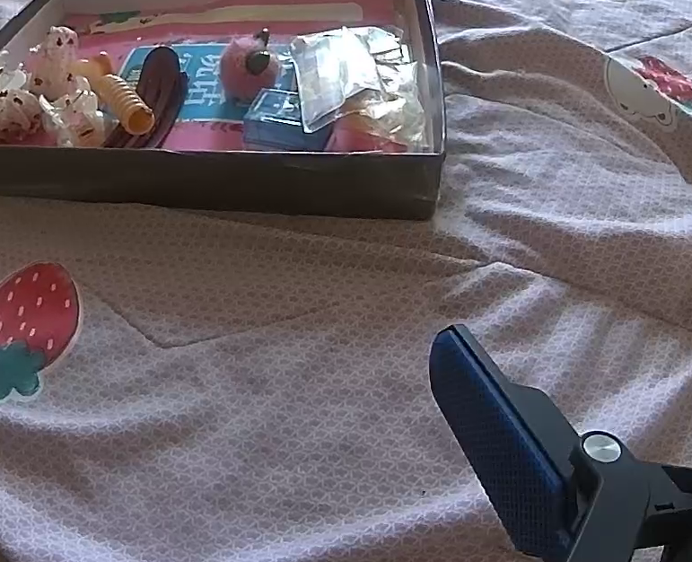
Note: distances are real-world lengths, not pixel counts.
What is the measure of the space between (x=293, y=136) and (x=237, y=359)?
11.6 cm

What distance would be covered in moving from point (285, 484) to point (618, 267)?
0.160m

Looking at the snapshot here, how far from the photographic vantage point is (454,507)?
0.165m

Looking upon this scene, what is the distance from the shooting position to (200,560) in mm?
158

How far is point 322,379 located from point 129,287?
94 mm

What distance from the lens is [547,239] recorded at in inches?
9.25

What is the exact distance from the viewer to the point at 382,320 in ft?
0.723

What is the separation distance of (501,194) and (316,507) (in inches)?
6.60

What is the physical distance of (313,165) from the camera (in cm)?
23.0

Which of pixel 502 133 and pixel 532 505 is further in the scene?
pixel 502 133

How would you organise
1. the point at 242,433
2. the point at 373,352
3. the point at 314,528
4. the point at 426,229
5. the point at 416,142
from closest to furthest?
1. the point at 314,528
2. the point at 242,433
3. the point at 373,352
4. the point at 426,229
5. the point at 416,142

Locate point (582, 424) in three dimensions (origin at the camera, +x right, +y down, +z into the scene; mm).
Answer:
(89, 55, 186)

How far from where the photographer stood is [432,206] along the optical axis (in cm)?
25.1

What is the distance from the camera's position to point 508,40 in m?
0.317

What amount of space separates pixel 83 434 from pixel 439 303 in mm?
145

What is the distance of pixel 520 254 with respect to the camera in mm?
236

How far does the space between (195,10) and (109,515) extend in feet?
1.205

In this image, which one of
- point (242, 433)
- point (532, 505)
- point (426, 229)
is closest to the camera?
point (532, 505)

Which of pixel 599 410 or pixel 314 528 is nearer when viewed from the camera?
pixel 314 528

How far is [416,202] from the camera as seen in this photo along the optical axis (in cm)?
24.7

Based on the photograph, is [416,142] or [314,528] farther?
[416,142]

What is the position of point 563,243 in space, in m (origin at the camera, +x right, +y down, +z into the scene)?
(0.097, -0.012, 0.231)

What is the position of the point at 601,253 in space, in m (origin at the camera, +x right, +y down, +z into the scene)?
(0.113, -0.007, 0.224)
